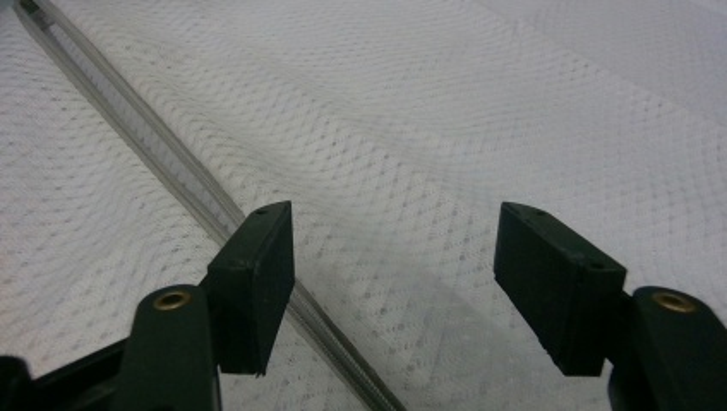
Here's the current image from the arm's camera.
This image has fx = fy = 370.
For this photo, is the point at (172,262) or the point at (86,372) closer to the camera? the point at (86,372)
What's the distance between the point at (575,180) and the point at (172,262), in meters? 0.174m
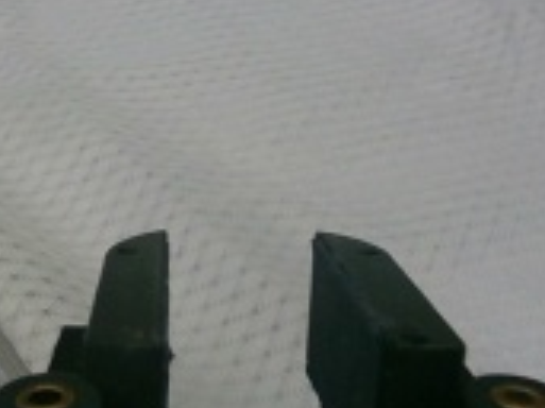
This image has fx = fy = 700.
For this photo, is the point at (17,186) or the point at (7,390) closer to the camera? the point at (7,390)
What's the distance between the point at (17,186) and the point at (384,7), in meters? 0.155m
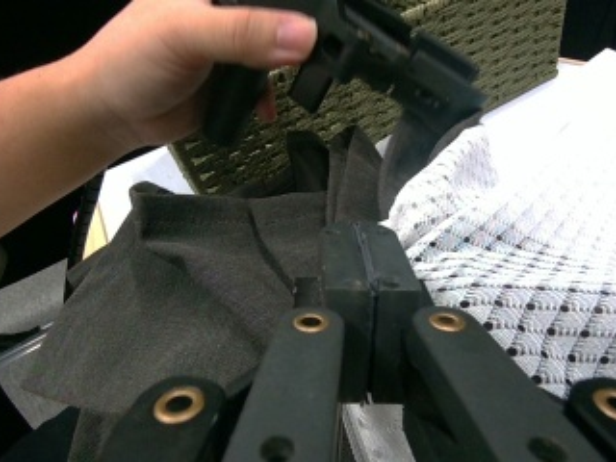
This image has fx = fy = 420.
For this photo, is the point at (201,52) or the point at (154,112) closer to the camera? the point at (201,52)
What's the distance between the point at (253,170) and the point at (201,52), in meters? 0.144m
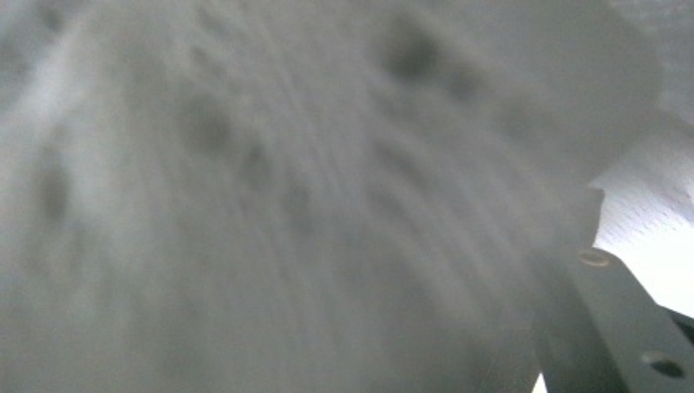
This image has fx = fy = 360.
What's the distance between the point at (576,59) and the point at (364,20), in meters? 0.138m
